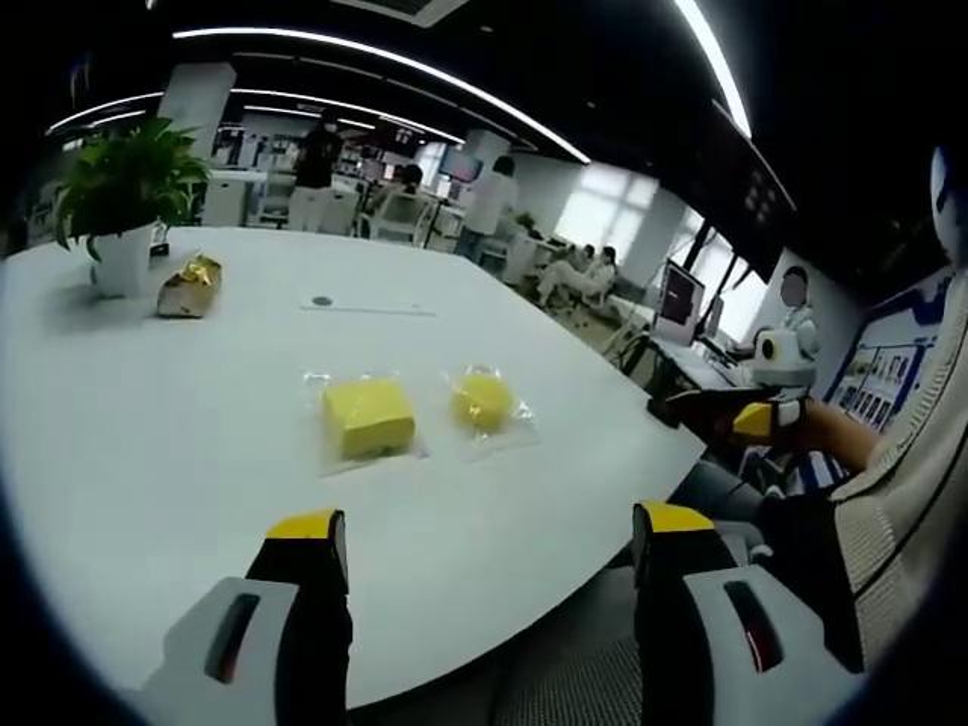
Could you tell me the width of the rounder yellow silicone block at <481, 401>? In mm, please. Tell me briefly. The rounder yellow silicone block at <481, 401> measures 81 mm across.
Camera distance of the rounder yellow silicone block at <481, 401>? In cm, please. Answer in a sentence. Seen from the camera, the rounder yellow silicone block at <481, 401> lies at a depth of 41.3 cm.
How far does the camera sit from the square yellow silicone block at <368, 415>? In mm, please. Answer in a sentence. The z-distance from the camera to the square yellow silicone block at <368, 415> is 305 mm.
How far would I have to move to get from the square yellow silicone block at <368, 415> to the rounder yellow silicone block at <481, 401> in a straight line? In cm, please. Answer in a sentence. A straight line from the square yellow silicone block at <368, 415> to the rounder yellow silicone block at <481, 401> would be 15.6 cm long.
